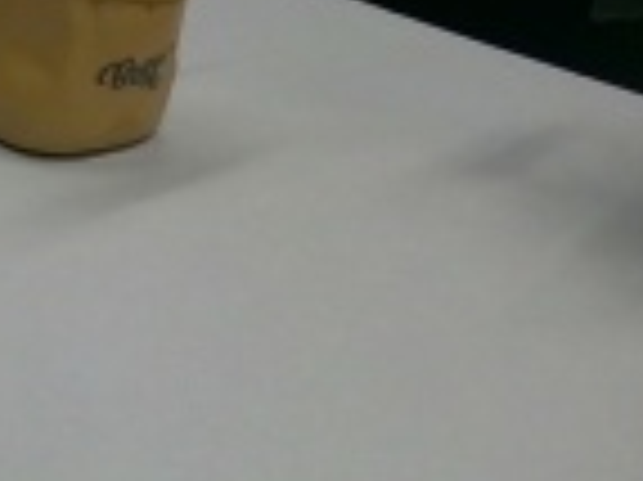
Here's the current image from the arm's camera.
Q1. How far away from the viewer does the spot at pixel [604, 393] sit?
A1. 0.311 m

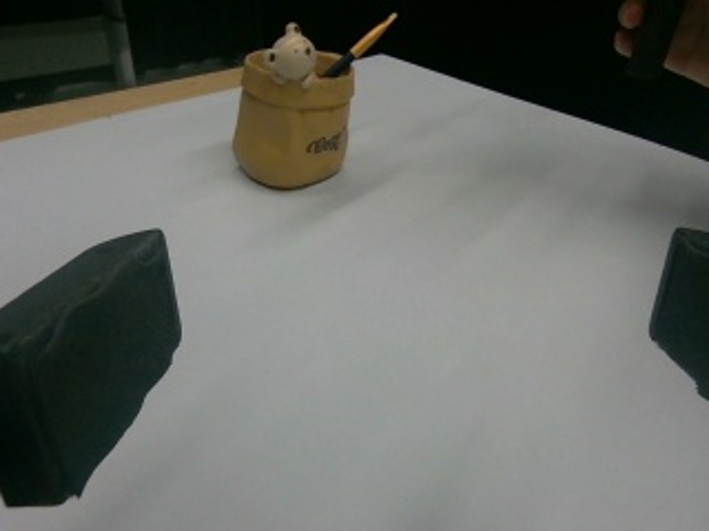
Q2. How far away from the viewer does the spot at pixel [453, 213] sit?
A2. 0.357 m

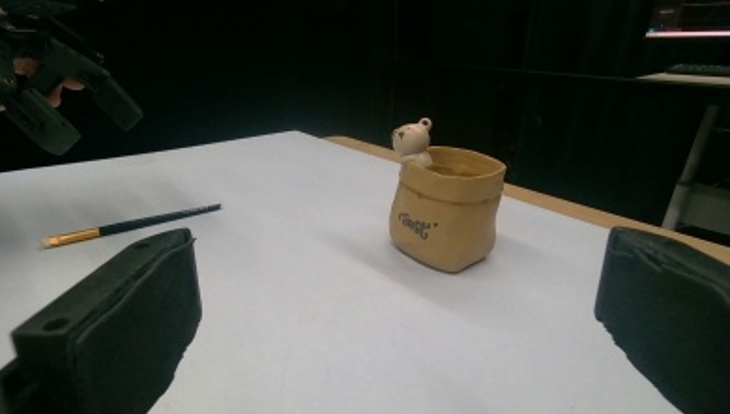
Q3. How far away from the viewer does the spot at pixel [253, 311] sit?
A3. 0.259 m

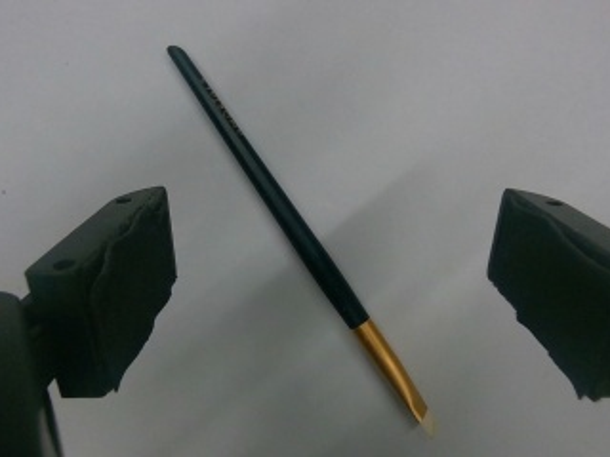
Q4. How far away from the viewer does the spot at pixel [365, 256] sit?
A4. 0.137 m

